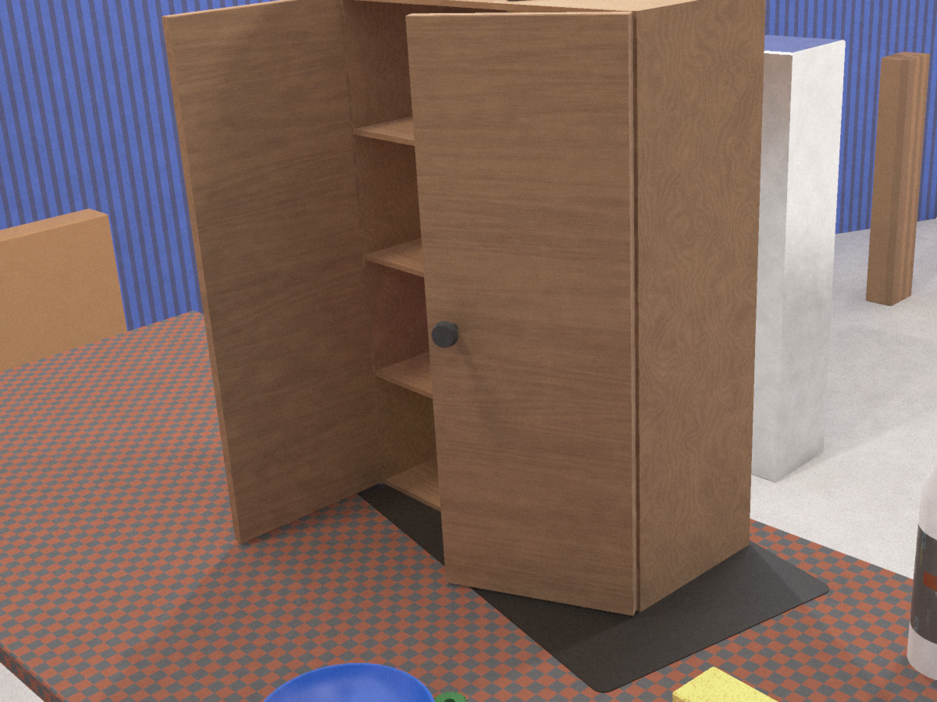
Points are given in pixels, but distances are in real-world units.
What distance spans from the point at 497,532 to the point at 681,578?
0.210 meters

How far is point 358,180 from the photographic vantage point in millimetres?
1499

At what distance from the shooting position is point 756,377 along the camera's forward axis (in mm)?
3312

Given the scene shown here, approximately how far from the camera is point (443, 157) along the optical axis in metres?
1.221

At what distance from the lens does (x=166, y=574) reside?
57.79 inches

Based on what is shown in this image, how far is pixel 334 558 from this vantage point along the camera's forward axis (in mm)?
1482

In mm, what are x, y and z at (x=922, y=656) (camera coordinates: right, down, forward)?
(438, 295, 1211)

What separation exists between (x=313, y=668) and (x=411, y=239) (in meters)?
0.558

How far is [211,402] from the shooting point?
193.7 centimetres

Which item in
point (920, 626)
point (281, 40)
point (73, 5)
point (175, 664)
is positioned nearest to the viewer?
point (920, 626)

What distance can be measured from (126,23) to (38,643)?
3.351m

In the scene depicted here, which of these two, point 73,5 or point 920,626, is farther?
point 73,5

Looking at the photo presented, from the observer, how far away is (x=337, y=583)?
1430 mm

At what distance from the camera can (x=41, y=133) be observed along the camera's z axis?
14.201 ft

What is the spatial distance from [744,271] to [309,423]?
0.562 meters

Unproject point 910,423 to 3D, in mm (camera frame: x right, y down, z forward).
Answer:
(1291, 213, 3662)

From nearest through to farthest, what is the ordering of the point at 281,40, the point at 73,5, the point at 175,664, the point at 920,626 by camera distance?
the point at 920,626 < the point at 175,664 < the point at 281,40 < the point at 73,5

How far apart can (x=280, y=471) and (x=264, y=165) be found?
1.231 feet

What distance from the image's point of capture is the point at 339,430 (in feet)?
5.174

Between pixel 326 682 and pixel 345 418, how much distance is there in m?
0.441

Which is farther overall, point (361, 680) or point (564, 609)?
point (564, 609)

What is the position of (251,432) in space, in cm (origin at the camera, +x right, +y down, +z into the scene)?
(-25.8, 9.7, 148.7)
